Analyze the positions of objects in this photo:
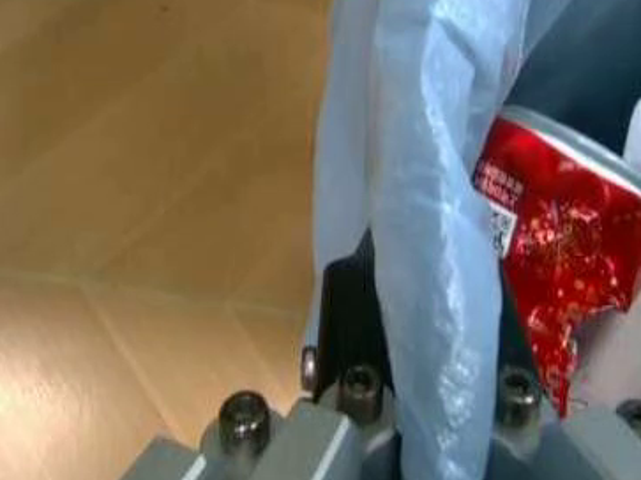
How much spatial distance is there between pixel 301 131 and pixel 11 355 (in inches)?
18.61

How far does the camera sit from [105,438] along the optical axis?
0.768 meters

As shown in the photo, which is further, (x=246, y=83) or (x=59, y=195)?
(x=246, y=83)

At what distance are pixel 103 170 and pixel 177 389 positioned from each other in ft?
0.845

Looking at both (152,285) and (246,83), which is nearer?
(152,285)

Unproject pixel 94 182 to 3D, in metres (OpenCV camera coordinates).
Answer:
(-0.318, -0.061, 0.835)

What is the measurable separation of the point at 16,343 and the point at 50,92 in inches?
10.63

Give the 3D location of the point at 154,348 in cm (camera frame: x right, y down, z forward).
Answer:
(-22.7, 11.2, 80.9)

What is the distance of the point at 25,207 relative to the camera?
31.62 inches

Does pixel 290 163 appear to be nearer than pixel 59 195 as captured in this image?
No

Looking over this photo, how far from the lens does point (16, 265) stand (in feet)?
2.576

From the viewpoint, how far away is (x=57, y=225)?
80.9 centimetres

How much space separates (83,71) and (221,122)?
0.203 m

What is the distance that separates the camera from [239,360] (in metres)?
0.835

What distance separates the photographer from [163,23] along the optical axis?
2.996ft

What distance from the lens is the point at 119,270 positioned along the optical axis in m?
0.817

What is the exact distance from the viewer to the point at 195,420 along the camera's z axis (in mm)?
800

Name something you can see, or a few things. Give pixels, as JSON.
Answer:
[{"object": "red crushed wrapper", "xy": [565, 233]}]
